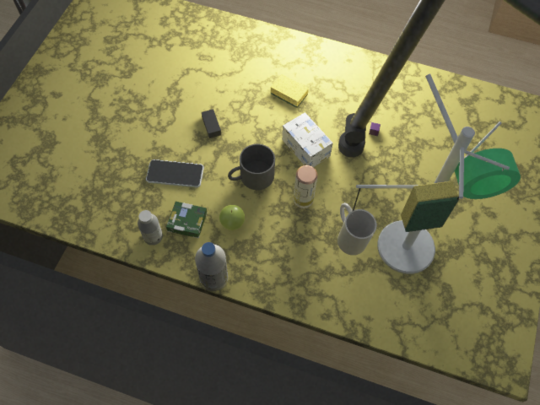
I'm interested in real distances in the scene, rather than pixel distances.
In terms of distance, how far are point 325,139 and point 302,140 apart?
61 millimetres

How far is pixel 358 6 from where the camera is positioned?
3030 millimetres

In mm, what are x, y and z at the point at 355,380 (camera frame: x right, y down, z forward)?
(132, 274, 904)

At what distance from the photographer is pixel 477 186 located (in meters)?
1.167

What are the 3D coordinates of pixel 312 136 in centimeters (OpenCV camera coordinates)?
(11.3, -17.6, 156.5)

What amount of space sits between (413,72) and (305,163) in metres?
0.471

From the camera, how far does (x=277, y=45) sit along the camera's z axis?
1802 millimetres

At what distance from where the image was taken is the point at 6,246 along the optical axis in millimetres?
1942

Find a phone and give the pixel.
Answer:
[175,173]

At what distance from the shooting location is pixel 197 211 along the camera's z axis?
1.499 metres

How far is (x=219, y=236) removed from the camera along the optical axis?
4.907 ft

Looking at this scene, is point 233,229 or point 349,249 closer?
point 349,249

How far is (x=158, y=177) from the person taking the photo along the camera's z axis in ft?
5.136

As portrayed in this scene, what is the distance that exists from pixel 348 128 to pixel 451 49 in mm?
1638

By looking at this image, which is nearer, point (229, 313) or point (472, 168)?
point (472, 168)

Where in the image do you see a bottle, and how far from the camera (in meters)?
[212,267], 1.311 meters

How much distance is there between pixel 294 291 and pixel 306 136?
41.7cm

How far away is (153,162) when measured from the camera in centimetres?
158.8

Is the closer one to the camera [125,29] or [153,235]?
[153,235]
